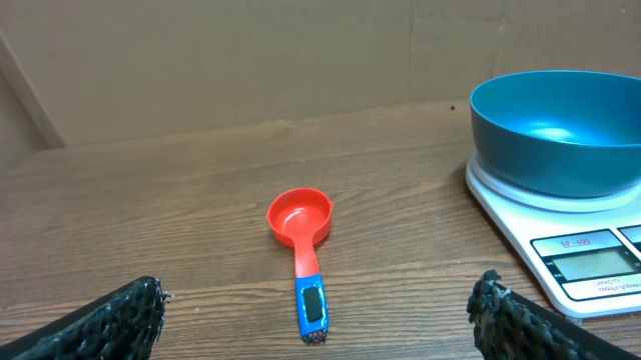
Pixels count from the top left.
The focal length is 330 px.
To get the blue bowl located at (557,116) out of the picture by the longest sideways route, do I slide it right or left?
Left.
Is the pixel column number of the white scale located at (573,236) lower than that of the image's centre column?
No.
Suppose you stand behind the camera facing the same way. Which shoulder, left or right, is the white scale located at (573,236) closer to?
Right.
